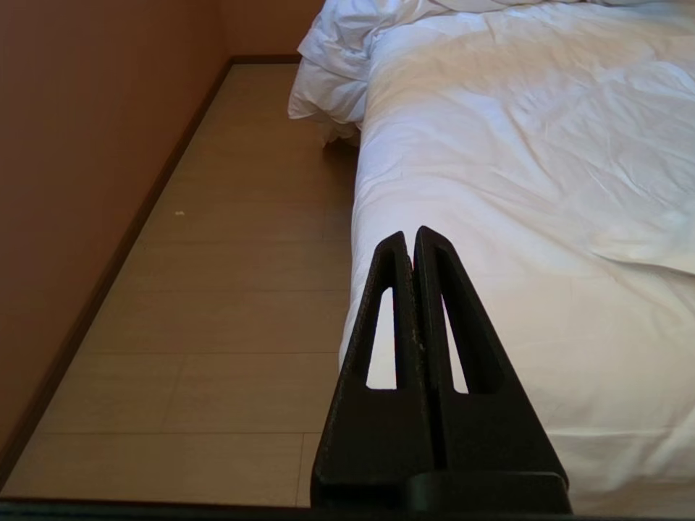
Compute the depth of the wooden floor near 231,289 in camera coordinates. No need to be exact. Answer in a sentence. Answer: The depth of the wooden floor near 231,289 is 1.3m.
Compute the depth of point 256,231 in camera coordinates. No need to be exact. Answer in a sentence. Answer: The depth of point 256,231 is 1.5m.
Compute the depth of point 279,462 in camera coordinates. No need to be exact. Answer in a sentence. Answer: The depth of point 279,462 is 1.0m.
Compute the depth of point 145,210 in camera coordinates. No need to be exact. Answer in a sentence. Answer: The depth of point 145,210 is 1.6m.
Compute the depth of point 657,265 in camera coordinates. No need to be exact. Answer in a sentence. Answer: The depth of point 657,265 is 0.5m.
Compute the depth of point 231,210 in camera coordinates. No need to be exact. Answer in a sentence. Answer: The depth of point 231,210 is 1.6m.
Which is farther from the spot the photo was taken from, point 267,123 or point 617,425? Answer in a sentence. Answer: Measured from the camera, the farther of point 267,123 and point 617,425 is point 267,123.
